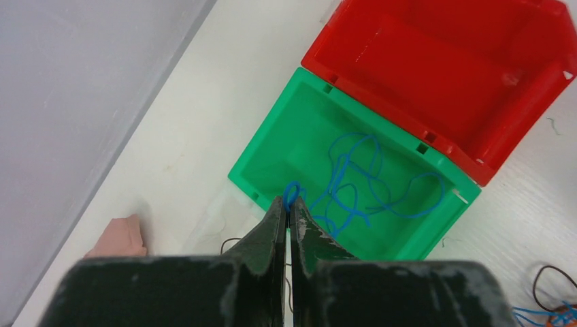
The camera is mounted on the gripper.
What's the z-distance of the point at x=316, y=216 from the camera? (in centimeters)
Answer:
about 31.6 cm
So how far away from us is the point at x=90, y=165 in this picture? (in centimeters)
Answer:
about 43.9 cm
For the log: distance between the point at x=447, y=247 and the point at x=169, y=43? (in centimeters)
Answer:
about 42.6 cm
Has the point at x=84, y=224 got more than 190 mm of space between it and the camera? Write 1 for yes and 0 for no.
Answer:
1
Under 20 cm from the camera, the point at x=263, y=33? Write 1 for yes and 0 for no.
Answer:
0
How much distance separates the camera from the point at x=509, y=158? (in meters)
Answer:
about 0.260 m
